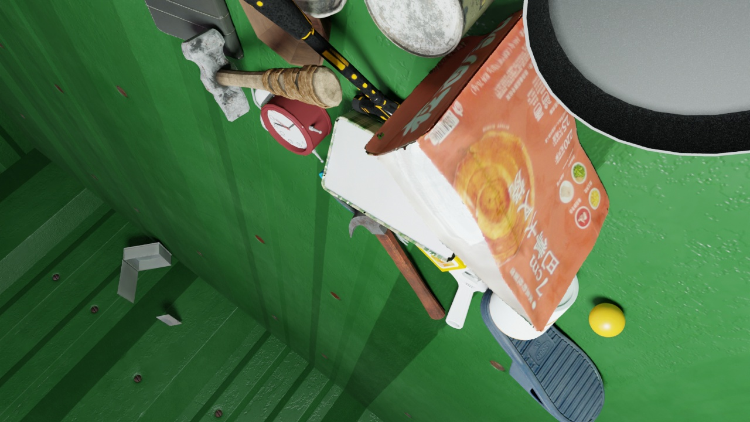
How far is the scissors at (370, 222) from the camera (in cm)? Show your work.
Edges: (334, 197), (409, 243)
True size across the line of sight ≈ 14.0 cm
Apparent size = √((409 − 334)² + (243 − 197)²) = 88 px
Focal length ≈ 540 px
Depth = focal length × true size ÷ apparent size = 540 × 14.0 ÷ 88 = 85.9 cm
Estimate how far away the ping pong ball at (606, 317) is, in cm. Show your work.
Edges: (588, 320), (625, 320)
True size across the line of sight ≈ 4.5 cm
Apparent size = 625 − 588 = 37 px
Depth = focal length × true size ÷ apparent size = 540 × 4.5 ÷ 37 = 65.7 cm
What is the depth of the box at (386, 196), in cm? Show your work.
Edges: (357, 113), (442, 260)
True size across the line of sight ≈ 20.8 cm
Apparent size = √((442 − 357)² + (260 − 113)²) = 170 px
Depth = focal length × true size ÷ apparent size = 540 × 20.8 ÷ 170 = 66.1 cm
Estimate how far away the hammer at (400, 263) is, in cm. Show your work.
Edges: (350, 220), (445, 315)
True size across the line of sight ≈ 22.4 cm
Apparent size = √((445 − 350)² + (315 − 220)²) = 134 px
Depth = focal length × true size ÷ apparent size = 540 × 22.4 ÷ 134 = 90.3 cm
